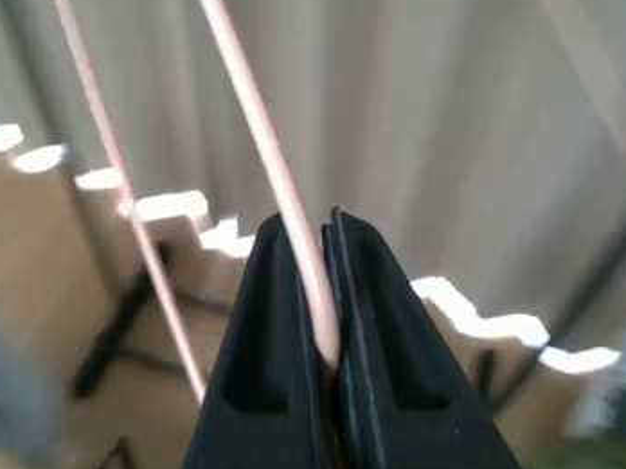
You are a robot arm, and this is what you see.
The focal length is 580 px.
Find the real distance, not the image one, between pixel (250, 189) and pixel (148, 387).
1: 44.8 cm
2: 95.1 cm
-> 1: 44.8 cm
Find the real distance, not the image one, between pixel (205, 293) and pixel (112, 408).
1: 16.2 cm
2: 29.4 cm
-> 2: 29.4 cm
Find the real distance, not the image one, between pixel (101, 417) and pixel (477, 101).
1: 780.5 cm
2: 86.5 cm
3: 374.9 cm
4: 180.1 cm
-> 2: 86.5 cm
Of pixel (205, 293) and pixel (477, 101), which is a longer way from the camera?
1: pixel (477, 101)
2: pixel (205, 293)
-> 2: pixel (205, 293)
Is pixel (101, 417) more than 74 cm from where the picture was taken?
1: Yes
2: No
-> 1: Yes
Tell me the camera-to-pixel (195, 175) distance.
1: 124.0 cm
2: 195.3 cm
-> 1: 124.0 cm
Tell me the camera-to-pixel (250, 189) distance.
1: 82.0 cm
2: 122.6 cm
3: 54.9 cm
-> 2: 122.6 cm
